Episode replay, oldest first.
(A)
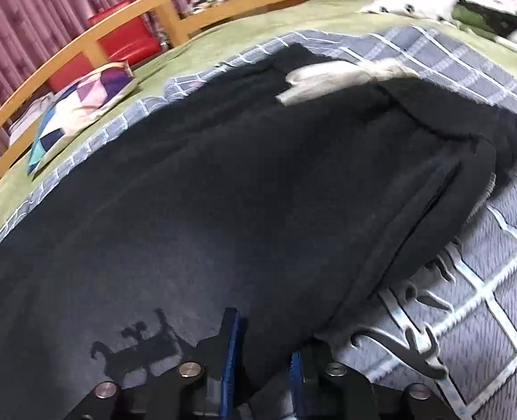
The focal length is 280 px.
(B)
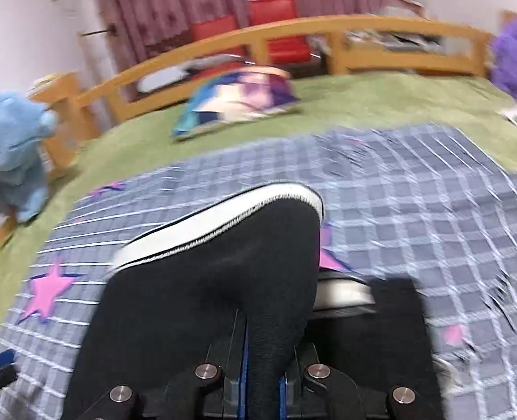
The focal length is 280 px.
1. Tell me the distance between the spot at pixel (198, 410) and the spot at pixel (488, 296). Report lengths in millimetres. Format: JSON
{"result_mm": 315}
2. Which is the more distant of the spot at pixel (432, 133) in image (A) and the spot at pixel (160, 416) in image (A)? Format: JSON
{"result": "spot at pixel (432, 133) in image (A)"}
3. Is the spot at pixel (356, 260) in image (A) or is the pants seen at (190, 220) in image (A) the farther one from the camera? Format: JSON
{"result": "pants seen at (190, 220) in image (A)"}
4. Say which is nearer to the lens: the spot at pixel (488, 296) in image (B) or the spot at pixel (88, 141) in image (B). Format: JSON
{"result": "spot at pixel (488, 296) in image (B)"}
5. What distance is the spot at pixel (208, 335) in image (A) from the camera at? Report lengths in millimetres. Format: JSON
{"result_mm": 116}
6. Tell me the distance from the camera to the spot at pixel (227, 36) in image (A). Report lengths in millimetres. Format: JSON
{"result_mm": 684}
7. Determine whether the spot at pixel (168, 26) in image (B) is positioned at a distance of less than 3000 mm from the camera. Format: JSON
{"result": true}
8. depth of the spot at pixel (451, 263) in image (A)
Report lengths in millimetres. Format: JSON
{"result_mm": 108}
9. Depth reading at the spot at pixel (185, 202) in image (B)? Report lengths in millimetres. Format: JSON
{"result_mm": 471}
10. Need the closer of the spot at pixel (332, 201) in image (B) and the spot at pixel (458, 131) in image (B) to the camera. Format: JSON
{"result": "spot at pixel (332, 201) in image (B)"}
